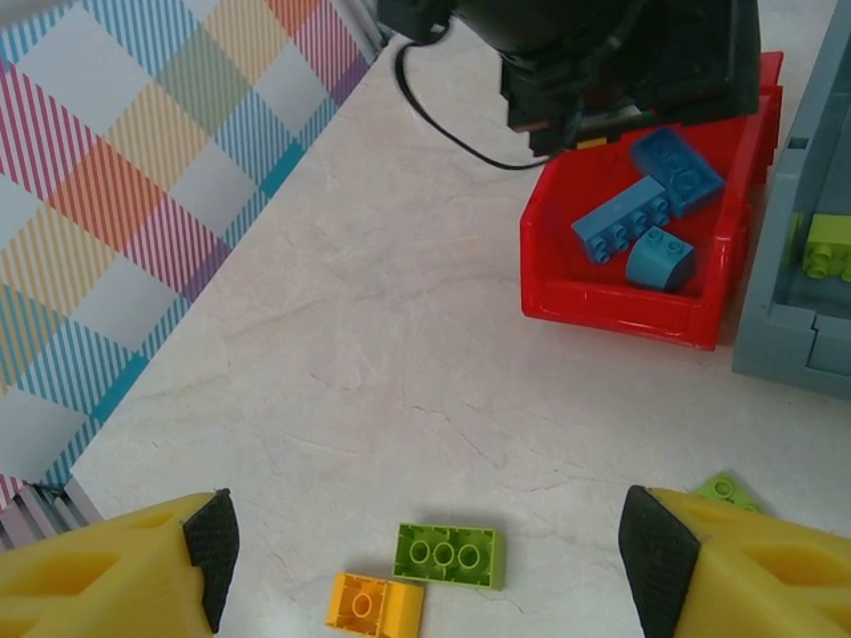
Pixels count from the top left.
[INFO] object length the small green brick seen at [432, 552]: 0.07 m
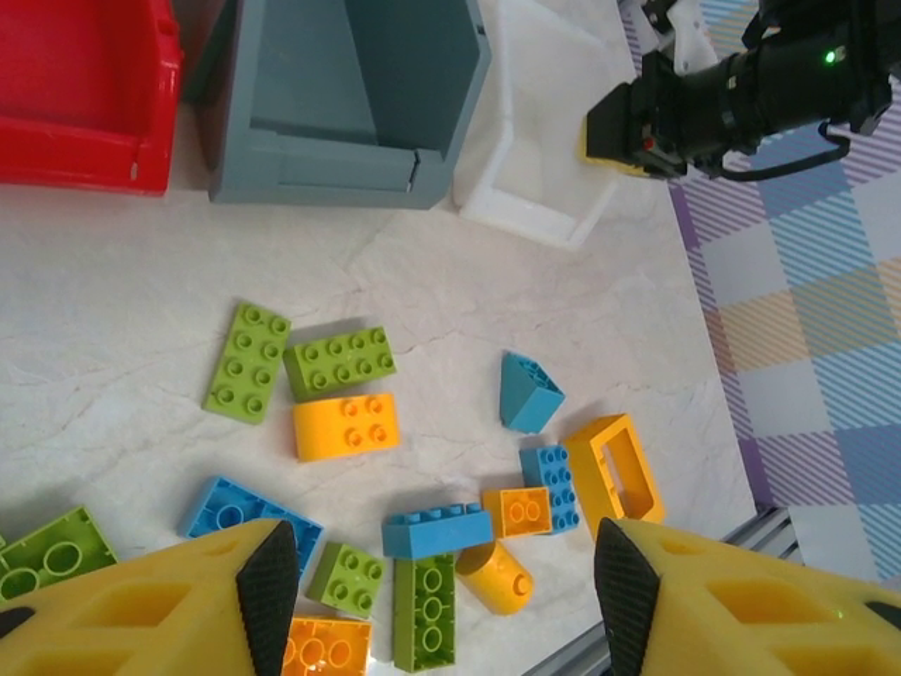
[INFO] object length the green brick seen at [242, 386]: 0.06 m
